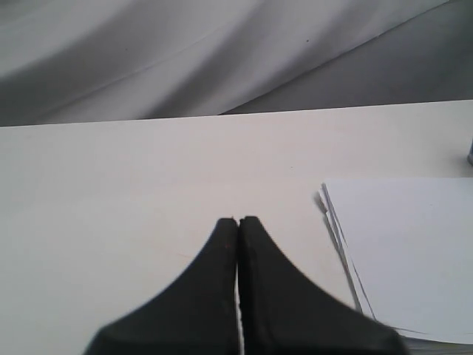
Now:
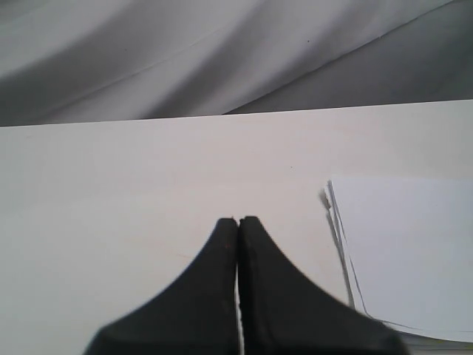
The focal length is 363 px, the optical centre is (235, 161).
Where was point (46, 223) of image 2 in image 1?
[47, 224]
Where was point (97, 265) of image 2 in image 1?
[98, 265]
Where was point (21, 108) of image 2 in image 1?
[21, 107]
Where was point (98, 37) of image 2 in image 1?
[98, 37]
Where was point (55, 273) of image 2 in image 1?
[56, 273]
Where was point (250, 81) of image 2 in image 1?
[249, 81]
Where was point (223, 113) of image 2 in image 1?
[223, 112]
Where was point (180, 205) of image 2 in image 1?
[180, 206]
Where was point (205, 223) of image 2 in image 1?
[205, 224]
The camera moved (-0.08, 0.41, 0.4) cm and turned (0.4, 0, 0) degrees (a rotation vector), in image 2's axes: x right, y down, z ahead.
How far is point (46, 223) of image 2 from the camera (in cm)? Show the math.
In image 1: (47, 224)
Lens distortion: small
Corrected for the turn = (47, 224) rotated by (-0.4, 0, 0) degrees = (47, 227)
Disparity in y = 227 − 223 = 4 px, too small to triangulate
Depth ≈ 45.5 cm
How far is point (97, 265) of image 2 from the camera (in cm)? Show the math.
In image 1: (98, 265)
Lens distortion: small
Corrected for the turn = (98, 265) rotated by (-0.4, 0, 0) degrees = (98, 268)
Disparity in y = 268 − 265 = 3 px, too small to triangulate
Depth ≈ 38.8 cm
